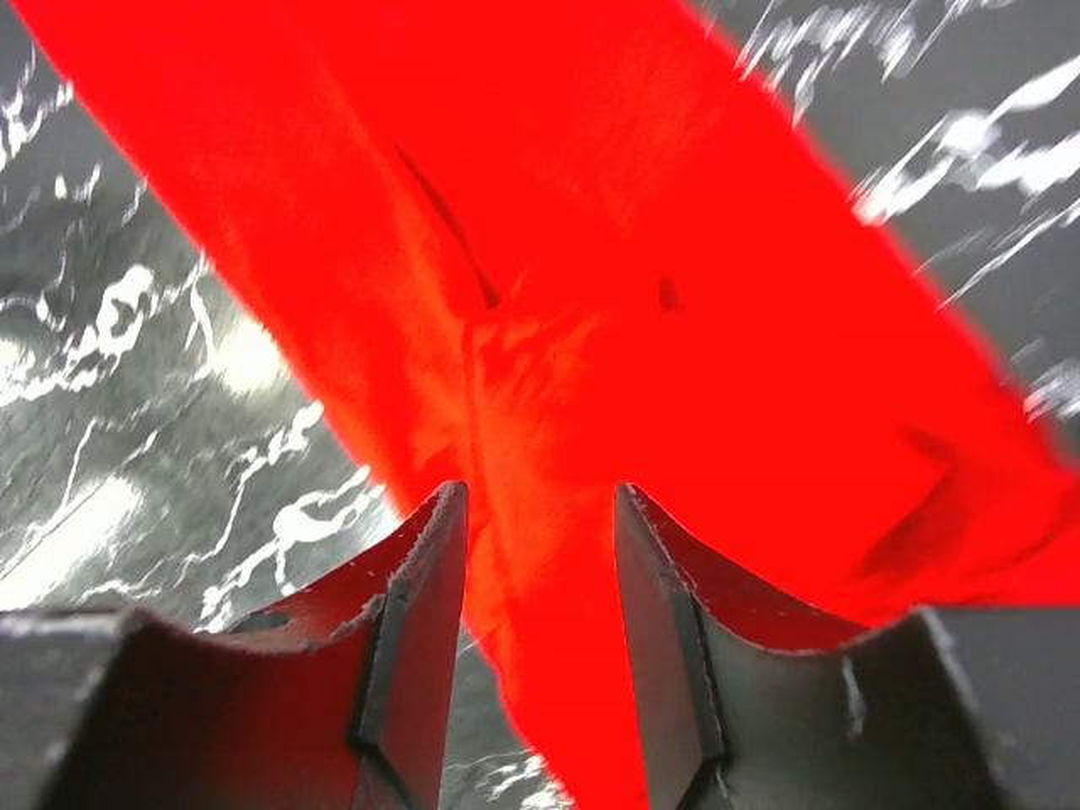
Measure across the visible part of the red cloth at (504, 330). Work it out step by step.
Real size ≈ 22.6 cm
Edges: (344, 442), (791, 130)
Apparent size = sqrt((791 - 344)^2 + (442 - 130)^2) = 545 px
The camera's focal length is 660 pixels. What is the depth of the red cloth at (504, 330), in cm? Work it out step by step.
Depth = focal length * real size / apparent size = 660 * 22.6 / 545 = 27.4 cm
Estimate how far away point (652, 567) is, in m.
0.098
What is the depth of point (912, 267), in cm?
25.5
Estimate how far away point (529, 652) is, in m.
0.280
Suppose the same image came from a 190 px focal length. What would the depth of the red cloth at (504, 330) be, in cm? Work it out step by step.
Depth = focal length * real size / apparent size = 190 * 22.6 / 545 = 7.9 cm
